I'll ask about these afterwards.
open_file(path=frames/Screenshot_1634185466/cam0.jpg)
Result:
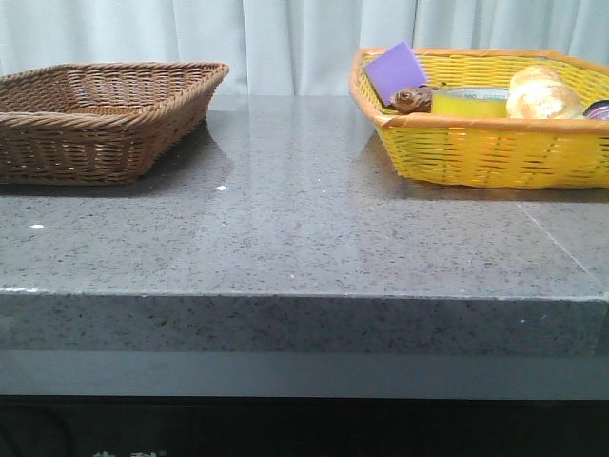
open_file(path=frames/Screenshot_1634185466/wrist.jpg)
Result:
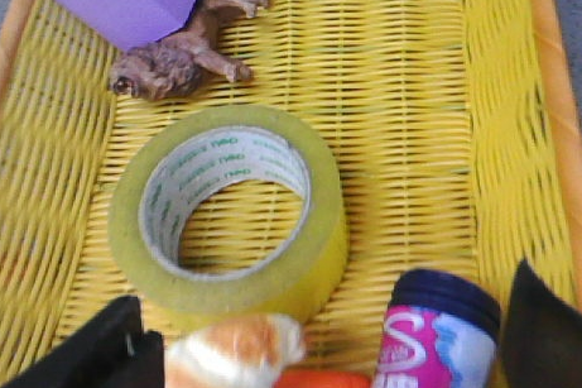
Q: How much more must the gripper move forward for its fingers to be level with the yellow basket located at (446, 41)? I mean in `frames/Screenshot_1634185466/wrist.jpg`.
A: Estimated 28.2 centimetres.
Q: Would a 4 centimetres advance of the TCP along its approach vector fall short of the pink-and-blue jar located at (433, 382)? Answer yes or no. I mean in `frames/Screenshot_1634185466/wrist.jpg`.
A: Yes
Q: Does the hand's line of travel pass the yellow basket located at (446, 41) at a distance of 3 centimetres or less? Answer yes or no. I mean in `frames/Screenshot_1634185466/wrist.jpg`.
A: No
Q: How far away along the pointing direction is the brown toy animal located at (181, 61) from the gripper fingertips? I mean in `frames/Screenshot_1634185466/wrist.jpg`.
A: 25.2 centimetres more.
